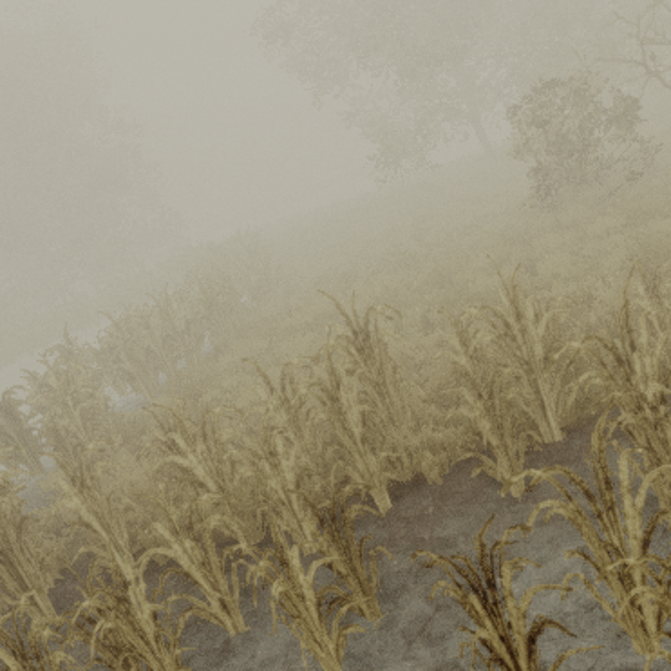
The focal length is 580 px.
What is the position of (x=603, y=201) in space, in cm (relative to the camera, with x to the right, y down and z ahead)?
(570, -287, 1192)

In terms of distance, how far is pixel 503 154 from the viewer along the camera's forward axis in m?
25.0

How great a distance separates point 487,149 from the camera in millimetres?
25925

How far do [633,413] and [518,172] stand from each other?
54.2ft

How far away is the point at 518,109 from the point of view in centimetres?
1308

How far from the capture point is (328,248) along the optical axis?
19.1 meters

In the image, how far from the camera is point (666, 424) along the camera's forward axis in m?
3.86

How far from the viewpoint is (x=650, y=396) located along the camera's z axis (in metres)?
3.89

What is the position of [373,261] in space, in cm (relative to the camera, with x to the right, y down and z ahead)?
(106, -210, 1579)

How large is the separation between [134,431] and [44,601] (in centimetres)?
439

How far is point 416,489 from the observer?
19.5 ft

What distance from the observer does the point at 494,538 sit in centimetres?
495

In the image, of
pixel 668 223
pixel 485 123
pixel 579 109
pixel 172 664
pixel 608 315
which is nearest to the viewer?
pixel 172 664

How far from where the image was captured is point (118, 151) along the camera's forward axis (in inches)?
1231

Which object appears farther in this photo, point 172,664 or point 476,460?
point 476,460

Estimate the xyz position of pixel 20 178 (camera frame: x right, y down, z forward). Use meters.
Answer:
(-14.61, -7.41, 26.73)

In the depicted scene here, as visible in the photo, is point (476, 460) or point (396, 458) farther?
point (396, 458)

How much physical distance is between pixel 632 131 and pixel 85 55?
34.3 m

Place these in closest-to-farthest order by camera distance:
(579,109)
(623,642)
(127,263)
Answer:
1. (623,642)
2. (579,109)
3. (127,263)

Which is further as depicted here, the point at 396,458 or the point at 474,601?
the point at 396,458

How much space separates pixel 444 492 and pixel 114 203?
30.0 m

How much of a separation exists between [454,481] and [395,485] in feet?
2.17
